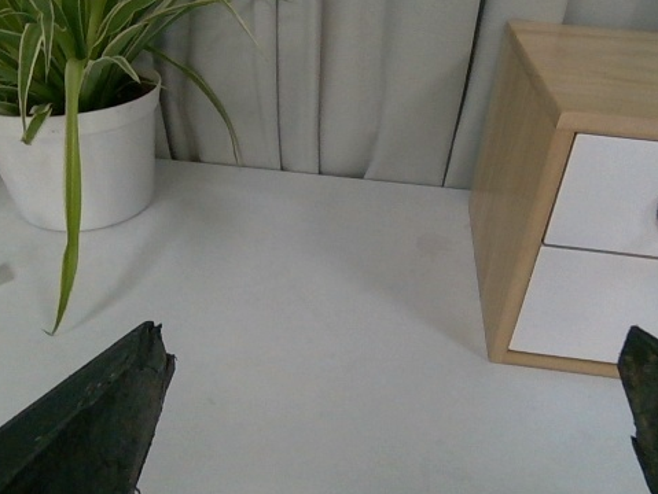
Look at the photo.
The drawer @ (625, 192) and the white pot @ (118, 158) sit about 46cm from each other.
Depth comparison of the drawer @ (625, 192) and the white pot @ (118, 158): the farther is the white pot.
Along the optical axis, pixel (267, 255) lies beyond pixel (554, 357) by 14cm.
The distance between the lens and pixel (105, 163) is 55cm.
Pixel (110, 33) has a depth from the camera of 49cm.
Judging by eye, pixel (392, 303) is 51cm from the camera.
